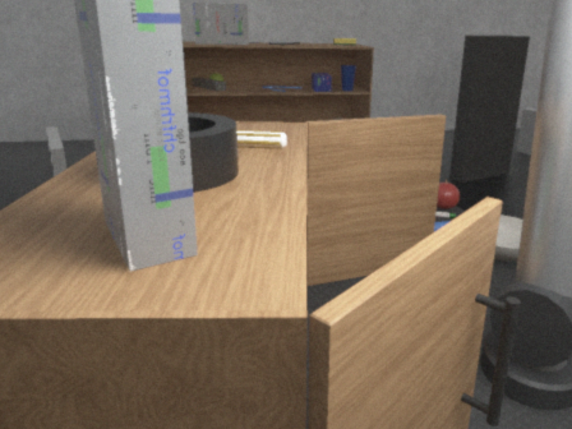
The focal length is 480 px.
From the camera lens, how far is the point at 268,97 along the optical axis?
223.4 centimetres

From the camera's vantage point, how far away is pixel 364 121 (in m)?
0.705

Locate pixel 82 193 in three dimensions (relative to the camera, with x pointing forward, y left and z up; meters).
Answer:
(0.419, 0.169, 0.019)

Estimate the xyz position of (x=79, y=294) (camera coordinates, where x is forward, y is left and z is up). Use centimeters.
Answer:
(27.3, 11.0, -4.2)

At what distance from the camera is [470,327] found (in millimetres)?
414

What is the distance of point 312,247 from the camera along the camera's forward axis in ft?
2.499

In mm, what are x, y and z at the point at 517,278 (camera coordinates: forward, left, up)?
(539, -270, -74)

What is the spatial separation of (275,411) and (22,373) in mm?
132

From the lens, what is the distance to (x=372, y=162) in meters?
0.735

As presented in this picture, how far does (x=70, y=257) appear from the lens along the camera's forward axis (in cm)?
31.3

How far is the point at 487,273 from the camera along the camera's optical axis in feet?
1.351

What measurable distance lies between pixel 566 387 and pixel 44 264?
1.741 ft

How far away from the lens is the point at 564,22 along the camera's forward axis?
417 mm

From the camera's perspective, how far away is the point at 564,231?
18.76 inches

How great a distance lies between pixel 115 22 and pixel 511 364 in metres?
0.543

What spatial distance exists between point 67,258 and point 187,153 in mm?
103
